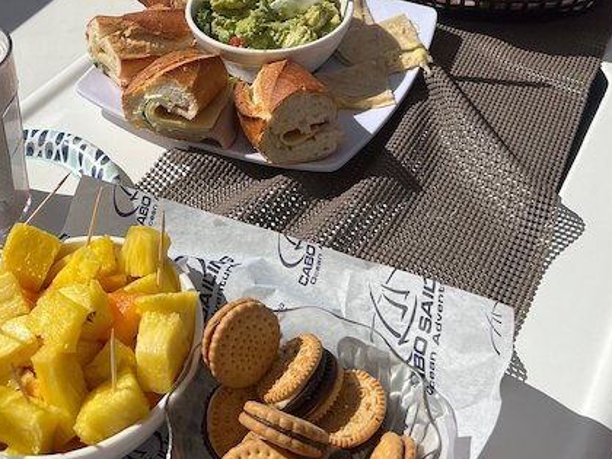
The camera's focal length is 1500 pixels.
<question>How far from the camera would you say the woven placemat at (440, 163) is?
1) 81 centimetres
2) 162 centimetres
3) 115 centimetres
4) 228 centimetres</question>
<answer>3</answer>
<question>Work out whether the white plate at (347, 120) or the white ceramic bowl at (63, 458) is the more distant one.
1) the white ceramic bowl
2) the white plate</question>
<answer>2</answer>
